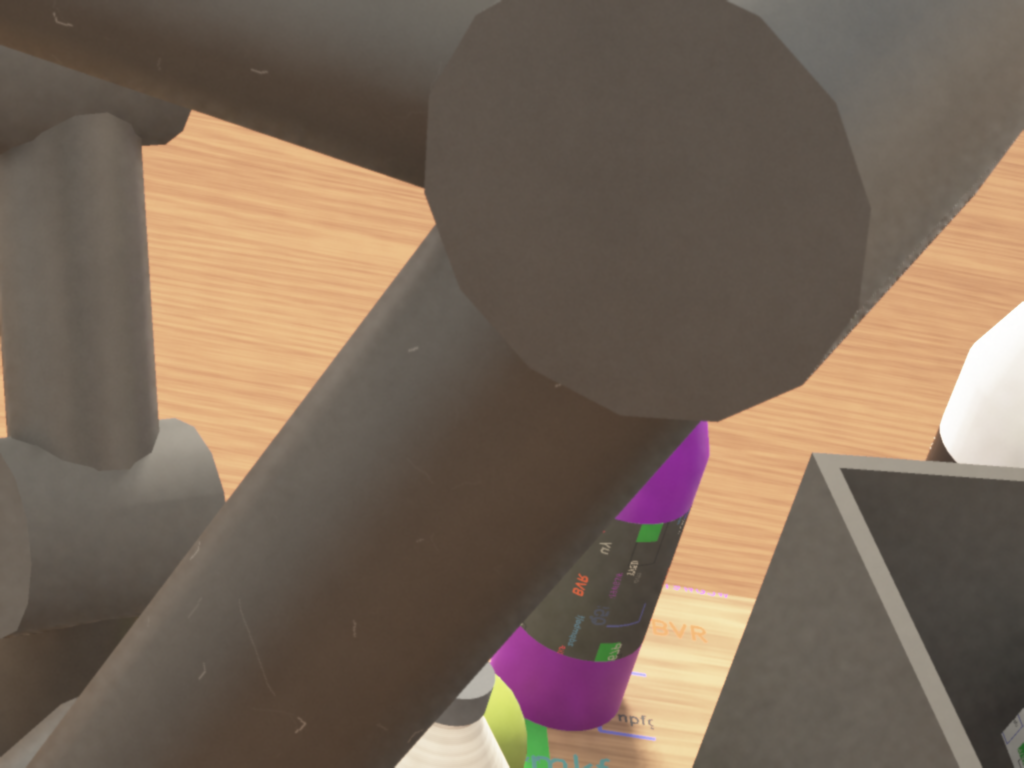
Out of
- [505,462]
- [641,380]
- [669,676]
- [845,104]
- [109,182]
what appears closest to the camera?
[845,104]

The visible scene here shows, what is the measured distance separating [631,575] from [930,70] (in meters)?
0.646

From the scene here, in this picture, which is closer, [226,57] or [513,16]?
[513,16]

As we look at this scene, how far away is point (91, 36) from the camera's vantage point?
73.1 cm

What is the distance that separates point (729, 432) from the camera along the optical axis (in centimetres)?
287.5

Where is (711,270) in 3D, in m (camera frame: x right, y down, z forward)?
(0.042, -0.024, 0.652)

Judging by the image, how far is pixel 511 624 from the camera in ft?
2.541

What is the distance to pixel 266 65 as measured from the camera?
70.7 cm

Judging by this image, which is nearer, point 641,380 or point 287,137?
point 641,380

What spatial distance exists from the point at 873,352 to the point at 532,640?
177.6cm

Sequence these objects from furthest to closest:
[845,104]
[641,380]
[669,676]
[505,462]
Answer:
[669,676], [505,462], [641,380], [845,104]

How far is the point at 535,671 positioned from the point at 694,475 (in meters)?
0.118

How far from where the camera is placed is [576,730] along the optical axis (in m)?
1.339

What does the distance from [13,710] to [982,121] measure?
1.890 feet

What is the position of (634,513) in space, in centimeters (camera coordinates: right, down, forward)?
(5.0, 5.3, 127.1)

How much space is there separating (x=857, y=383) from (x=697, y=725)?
166.4 centimetres

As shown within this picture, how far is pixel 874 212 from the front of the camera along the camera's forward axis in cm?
63.1

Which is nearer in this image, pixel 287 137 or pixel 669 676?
pixel 287 137

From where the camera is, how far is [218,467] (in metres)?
2.633

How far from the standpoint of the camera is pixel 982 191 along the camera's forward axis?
3.388 meters

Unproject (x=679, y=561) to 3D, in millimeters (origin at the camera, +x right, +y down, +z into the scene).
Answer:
(145, 154, 2690)

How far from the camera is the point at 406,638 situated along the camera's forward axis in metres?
0.762

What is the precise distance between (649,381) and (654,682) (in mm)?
723
